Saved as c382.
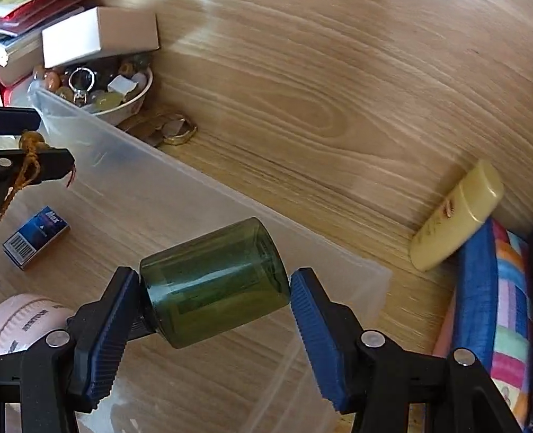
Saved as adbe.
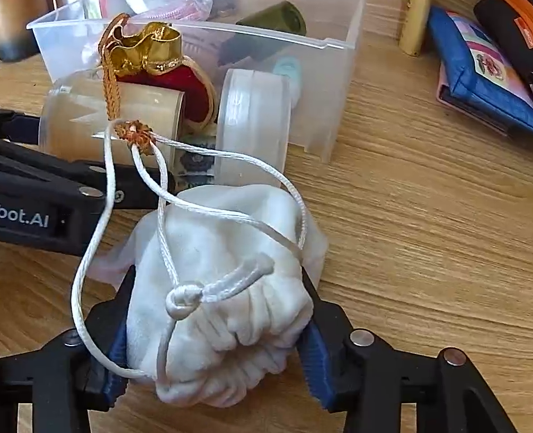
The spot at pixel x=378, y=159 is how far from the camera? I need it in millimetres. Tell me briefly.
About 210 millimetres from the camera.
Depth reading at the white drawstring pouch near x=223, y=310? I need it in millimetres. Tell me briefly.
I'd estimate 83 millimetres.
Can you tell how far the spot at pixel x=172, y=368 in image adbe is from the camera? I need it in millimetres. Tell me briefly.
78 millimetres from the camera.
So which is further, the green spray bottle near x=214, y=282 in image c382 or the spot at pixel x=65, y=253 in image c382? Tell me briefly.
That would be the spot at pixel x=65, y=253 in image c382.
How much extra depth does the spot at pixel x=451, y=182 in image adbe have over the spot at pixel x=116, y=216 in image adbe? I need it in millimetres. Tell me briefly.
The spot at pixel x=451, y=182 in image adbe is farther by 39 millimetres.
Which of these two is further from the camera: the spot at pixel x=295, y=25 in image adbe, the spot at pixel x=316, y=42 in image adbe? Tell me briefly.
That's the spot at pixel x=295, y=25 in image adbe.
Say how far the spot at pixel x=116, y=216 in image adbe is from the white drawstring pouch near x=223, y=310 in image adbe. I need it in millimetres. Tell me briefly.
It's about 110 millimetres.
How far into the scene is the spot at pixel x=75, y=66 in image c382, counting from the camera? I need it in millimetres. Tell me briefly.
I'd estimate 203 millimetres.
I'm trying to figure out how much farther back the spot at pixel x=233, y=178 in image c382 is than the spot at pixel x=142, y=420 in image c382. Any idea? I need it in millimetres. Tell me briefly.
Around 123 millimetres, I think.
